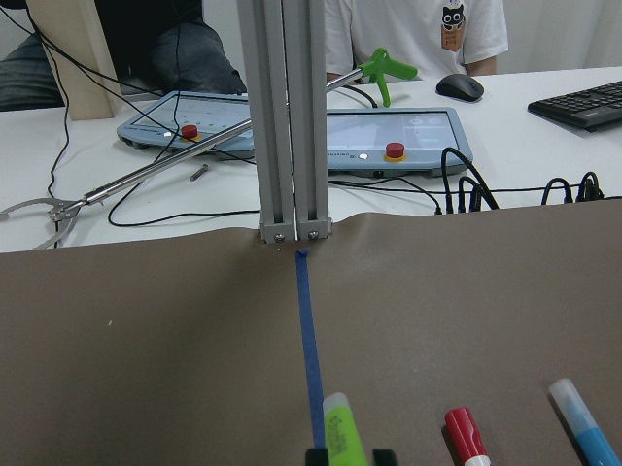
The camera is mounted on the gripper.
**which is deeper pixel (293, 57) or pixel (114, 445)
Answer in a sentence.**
The more distant is pixel (293, 57).

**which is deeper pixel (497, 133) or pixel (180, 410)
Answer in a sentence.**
The more distant is pixel (497, 133).

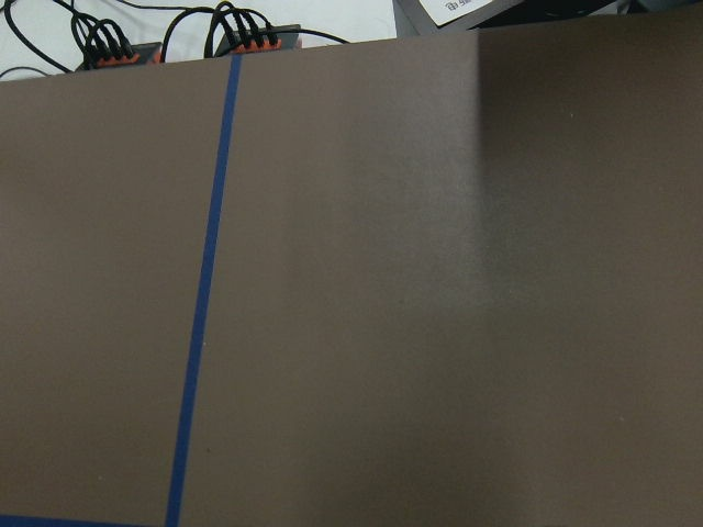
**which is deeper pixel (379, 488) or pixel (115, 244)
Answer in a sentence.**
The more distant is pixel (115, 244).

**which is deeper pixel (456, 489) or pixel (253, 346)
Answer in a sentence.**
The more distant is pixel (253, 346).

